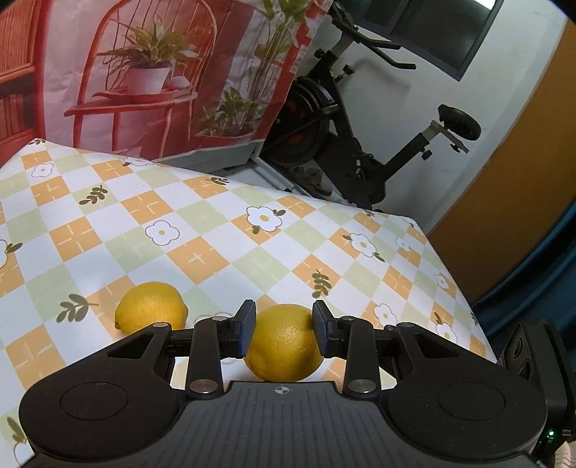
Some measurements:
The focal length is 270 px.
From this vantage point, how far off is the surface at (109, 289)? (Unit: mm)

Somewhere near 231 mm.

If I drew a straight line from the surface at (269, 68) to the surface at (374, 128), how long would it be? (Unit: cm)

Straight line: 66.8 cm.

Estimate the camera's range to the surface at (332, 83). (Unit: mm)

It's about 1083 mm away.

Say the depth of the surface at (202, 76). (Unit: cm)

Roughly 74.2 cm from the viewpoint.

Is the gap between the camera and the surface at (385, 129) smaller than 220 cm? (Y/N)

Y

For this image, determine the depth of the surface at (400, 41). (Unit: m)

Around 1.096 m.

